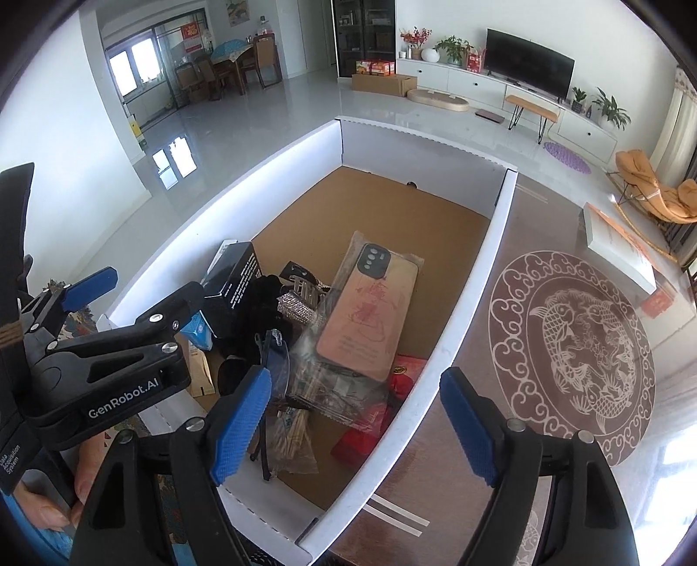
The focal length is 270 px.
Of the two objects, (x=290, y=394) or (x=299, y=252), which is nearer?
(x=290, y=394)

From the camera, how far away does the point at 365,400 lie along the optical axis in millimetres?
239

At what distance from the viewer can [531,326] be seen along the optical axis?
0.28 m

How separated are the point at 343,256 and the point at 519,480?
0.33 m

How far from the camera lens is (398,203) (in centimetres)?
40.4

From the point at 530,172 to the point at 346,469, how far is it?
78.13 inches

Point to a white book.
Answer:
(619,244)

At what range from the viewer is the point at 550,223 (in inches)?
14.96

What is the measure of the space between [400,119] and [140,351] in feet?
7.67

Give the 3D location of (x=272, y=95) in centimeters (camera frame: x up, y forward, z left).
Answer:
(267.4, 267.2, 103.0)

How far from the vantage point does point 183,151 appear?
2.05 meters

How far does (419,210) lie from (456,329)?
263mm

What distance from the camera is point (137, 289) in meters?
0.23

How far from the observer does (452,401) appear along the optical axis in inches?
3.74

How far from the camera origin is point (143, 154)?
7.354ft

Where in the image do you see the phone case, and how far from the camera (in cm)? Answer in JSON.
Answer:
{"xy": [370, 314], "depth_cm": 26.3}

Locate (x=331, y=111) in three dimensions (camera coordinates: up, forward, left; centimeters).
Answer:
(174.2, 205.4, 18.7)

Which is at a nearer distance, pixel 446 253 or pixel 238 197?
pixel 238 197

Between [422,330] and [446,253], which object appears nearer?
[422,330]
